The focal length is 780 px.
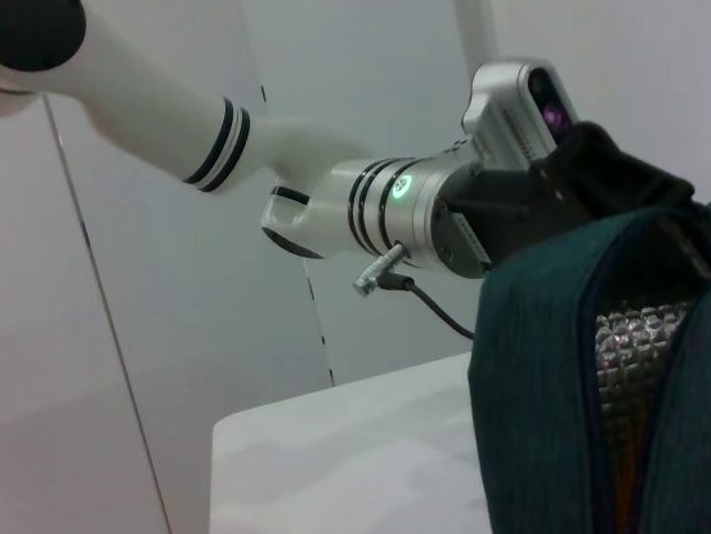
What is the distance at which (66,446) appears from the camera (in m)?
1.541

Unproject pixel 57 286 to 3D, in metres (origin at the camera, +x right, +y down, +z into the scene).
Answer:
(-0.573, 0.039, 1.507)

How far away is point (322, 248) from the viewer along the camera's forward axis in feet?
1.605

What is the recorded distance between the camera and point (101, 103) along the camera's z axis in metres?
0.432

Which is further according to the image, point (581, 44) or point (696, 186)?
point (581, 44)

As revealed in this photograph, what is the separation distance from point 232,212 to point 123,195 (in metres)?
0.209

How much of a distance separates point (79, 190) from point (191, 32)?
0.365 m

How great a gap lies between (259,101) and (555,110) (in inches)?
43.68

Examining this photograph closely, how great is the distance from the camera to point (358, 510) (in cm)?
48.2

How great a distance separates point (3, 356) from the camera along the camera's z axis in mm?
1510

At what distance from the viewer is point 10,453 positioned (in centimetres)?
153.1

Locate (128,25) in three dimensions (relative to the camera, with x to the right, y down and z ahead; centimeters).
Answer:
(-42.0, -44.7, 145.7)

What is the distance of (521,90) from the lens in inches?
16.44

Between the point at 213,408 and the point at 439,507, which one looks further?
the point at 213,408

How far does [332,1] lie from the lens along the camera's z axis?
4.675 feet

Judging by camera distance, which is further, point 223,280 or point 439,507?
point 223,280

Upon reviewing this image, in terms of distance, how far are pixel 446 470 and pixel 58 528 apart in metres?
1.294

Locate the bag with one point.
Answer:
(554, 412)
